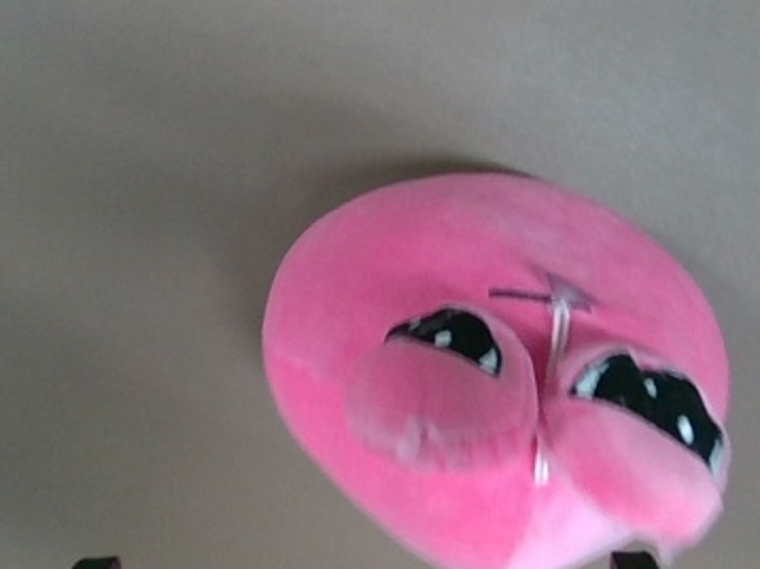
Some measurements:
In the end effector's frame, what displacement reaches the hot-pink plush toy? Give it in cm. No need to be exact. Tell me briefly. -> That's 3 centimetres right, 3 centimetres up and 7 centimetres forward.
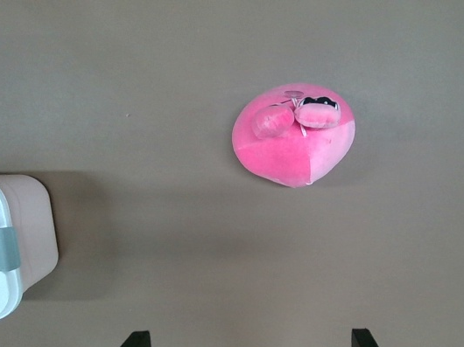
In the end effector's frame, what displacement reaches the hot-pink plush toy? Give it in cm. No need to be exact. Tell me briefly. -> That's 4 centimetres right, 13 centimetres up and 29 centimetres forward.
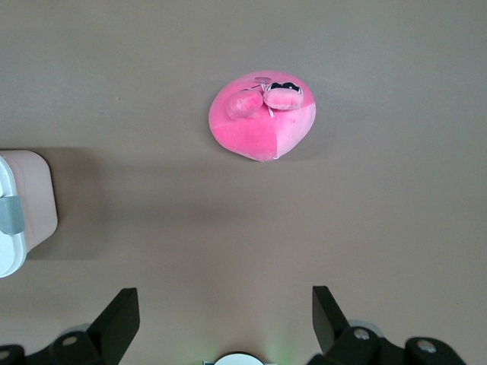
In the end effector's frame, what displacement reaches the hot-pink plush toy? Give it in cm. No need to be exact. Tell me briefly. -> That's 4 centimetres right, 13 centimetres up and 28 centimetres forward.
